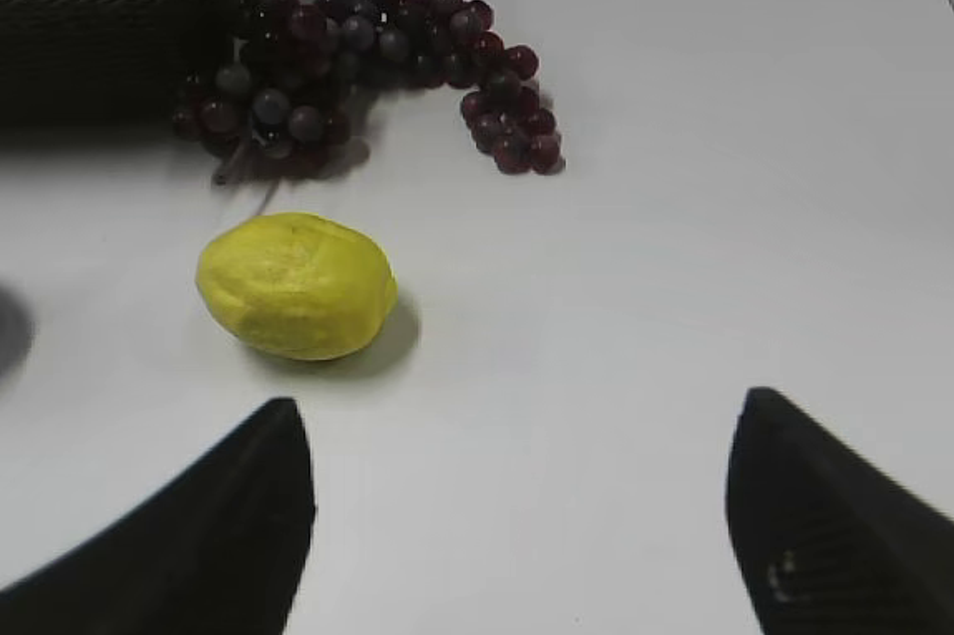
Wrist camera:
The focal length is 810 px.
The straight-line distance between the gripper tips and the grape seen at (271, 106) is 32 cm.
